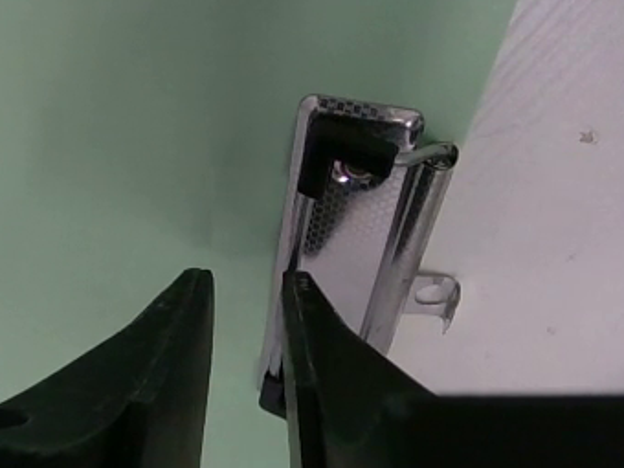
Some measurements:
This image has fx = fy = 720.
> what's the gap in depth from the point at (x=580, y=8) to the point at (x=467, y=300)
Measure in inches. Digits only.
2.1
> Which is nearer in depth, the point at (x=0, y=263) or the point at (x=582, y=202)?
point at (x=582, y=202)
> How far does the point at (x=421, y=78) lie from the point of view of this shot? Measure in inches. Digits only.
5.0
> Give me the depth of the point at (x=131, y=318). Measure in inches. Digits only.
7.4
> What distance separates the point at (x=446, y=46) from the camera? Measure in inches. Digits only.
4.8
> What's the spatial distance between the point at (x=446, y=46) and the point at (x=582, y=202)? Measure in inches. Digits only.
1.8
